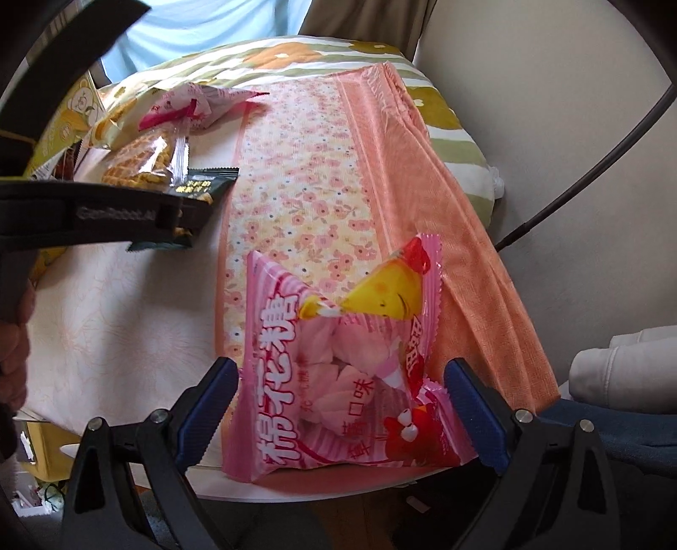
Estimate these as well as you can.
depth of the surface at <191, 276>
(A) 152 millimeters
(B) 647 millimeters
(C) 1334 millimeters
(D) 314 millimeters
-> (A) 152 millimeters
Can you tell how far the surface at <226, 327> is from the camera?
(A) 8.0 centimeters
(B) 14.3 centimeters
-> (B) 14.3 centimeters
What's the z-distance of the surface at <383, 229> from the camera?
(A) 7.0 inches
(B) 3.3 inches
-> (A) 7.0 inches
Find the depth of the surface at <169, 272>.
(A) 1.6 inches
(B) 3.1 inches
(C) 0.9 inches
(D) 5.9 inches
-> (D) 5.9 inches
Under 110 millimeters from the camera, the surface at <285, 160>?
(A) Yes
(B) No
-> (B) No
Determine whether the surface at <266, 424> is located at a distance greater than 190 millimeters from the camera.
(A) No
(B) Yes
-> (A) No
